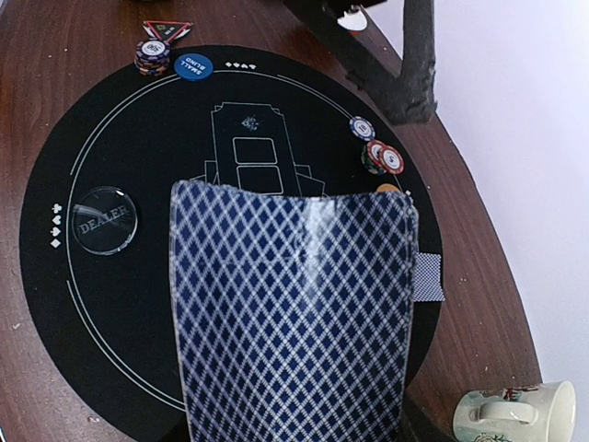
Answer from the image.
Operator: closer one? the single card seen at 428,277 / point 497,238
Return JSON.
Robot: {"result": "single card seen at 428,277"}
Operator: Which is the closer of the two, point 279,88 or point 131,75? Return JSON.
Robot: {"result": "point 131,75"}
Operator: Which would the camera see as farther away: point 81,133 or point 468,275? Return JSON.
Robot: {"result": "point 468,275"}
